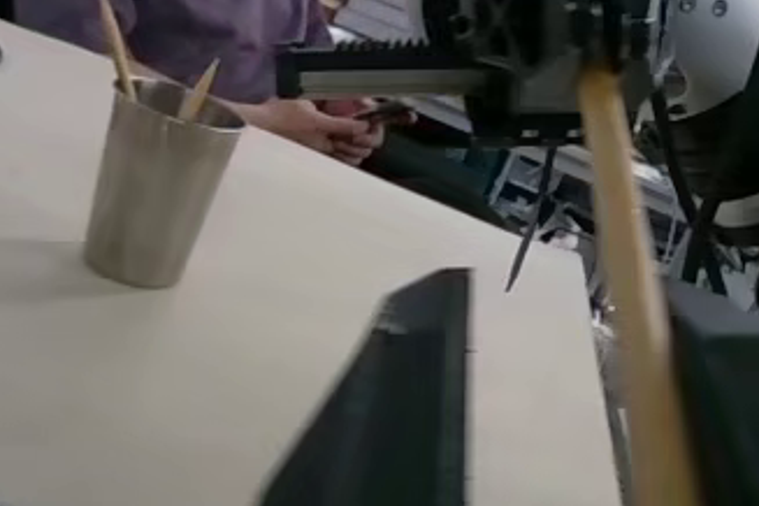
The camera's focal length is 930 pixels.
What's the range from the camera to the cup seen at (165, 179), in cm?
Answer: 41.6 cm.
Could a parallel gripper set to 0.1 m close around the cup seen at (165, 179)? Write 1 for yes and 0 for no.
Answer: 1
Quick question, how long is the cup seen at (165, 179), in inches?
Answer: 4.0 in.
